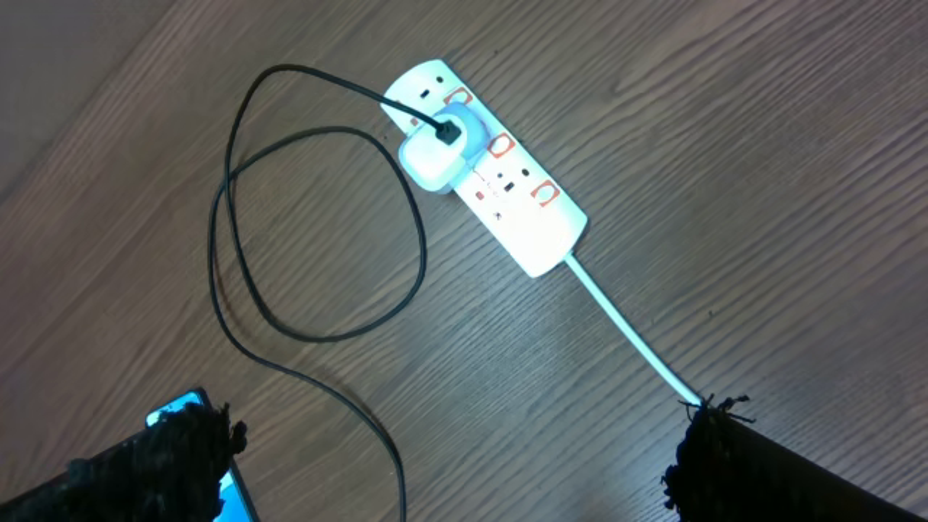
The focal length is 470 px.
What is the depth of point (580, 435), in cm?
39.1
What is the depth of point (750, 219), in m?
0.361
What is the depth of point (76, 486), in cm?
6.0
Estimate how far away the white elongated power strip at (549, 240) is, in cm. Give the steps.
Actual size ≈ 6.4 cm
Endpoints: (522, 265), (582, 211)
Size in the image = √((582 − 522)² + (265 − 211)²) = 81 px
Distance from the camera = focal length × actual size / size in the image = 470 × 6.4 / 81 = 37.1 cm
